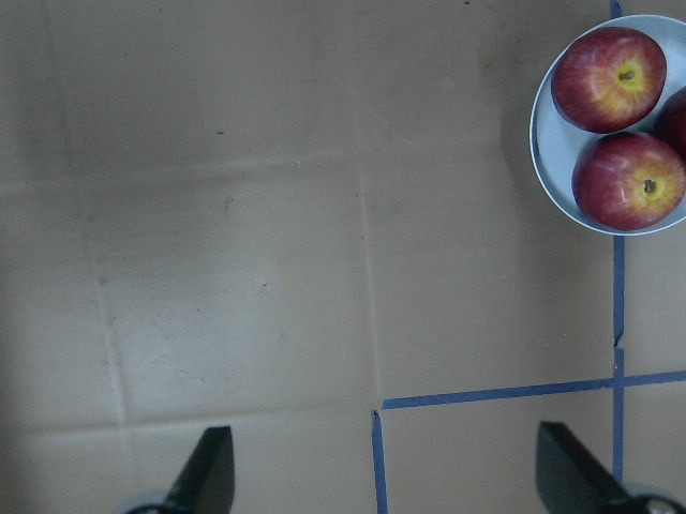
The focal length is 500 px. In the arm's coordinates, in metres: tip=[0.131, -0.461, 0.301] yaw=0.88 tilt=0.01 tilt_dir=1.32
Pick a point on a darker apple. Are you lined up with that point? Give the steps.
Darker apple: pixel (608, 77)
Going straight down, the gripper lands at: (357, 289)
Offset right in the picture ≈ 0.185 m
Offset up in the picture ≈ 0.165 m
Picture right, in the arm's axes = (cos(yaw), sin(yaw)) = (cos(0.88), sin(0.88)) = (0.637, 0.771)
Picture up, in the arm's axes = (-sin(yaw), cos(yaw)) = (-0.771, 0.637)
Move = offset right * picture right + offset up * picture up = 0.185 * (0.637, 0.771) + 0.165 * (-0.771, 0.637) = (-0.009, 0.248) m
New position = tip + move = (0.131, -0.461) + (-0.009, 0.248) = (0.122, -0.213) m
Distance to move = sqrt((-0.009)^2 + 0.248^2) = 0.248 m
Lined up (within 0.02 m)? 0.248 >= 0.02, so no
